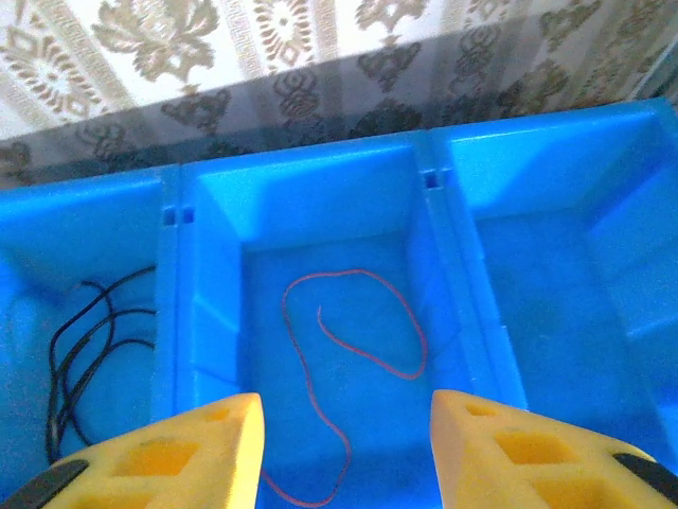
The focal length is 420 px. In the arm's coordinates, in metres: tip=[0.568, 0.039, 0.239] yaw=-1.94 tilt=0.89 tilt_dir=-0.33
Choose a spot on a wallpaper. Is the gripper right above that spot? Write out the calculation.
Wallpaper: pixel (113, 85)
Going straight down, the gripper lands at: (363, 441)
Offset right in the image ~ -0.147 m
Offset up in the image ~ 0.203 m
Image right, in the arm's axes = (cos(yaw), sin(yaw)) = (cos(-1.94), sin(-1.94)) = (-0.361, -0.933)
Image up, in the arm's axes = (-sin(yaw), cos(yaw)) = (0.933, -0.361)
Move = offset right * image right + offset up * image up = -0.147 * (-0.361, -0.933) + 0.203 * (0.933, -0.361) = (0.242, 0.064) m
New position = tip + move = (0.568, 0.039) + (0.242, 0.064) = (0.810, 0.103) m
Length of the move = sqrt(0.242**2 + 0.064**2) = 0.250 m
Lined up (within 0.02 m)? 0.250 >= 0.02, so no
